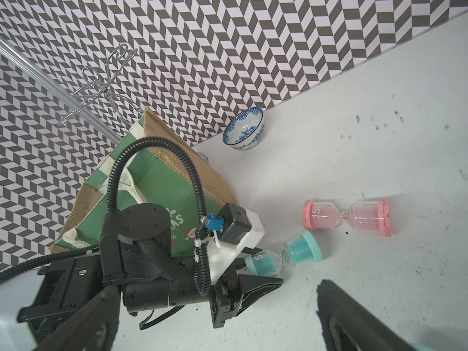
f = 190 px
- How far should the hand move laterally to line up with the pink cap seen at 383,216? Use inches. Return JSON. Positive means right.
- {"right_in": 8.4}
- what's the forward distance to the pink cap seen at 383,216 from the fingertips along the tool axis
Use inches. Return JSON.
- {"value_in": 5.3}
